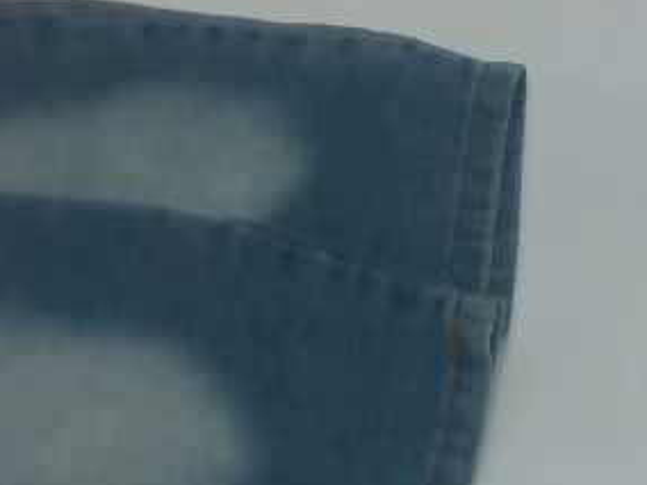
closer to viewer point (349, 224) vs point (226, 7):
point (349, 224)
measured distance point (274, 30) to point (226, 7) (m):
0.055
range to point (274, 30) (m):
0.668
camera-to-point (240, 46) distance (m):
0.659
